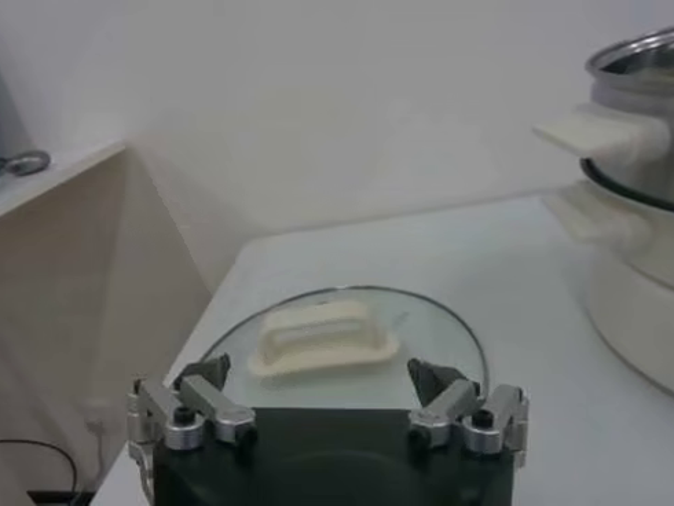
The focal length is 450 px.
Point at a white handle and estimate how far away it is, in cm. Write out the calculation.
Location: (322, 337)
Opposite edges: (257, 344), (388, 327)
Span in the image = sqrt((388 - 257)^2 + (344 - 327)^2) = 132 px
Physical span ≈ 11.8 cm
Depth = focal length * physical span / span in the image = 450 * 11.8 / 132 = 40.2 cm
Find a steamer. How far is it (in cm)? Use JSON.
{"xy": [673, 153], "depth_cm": 24.8}
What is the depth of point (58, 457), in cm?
114.3
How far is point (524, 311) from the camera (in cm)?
43.6
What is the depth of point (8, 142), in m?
0.78
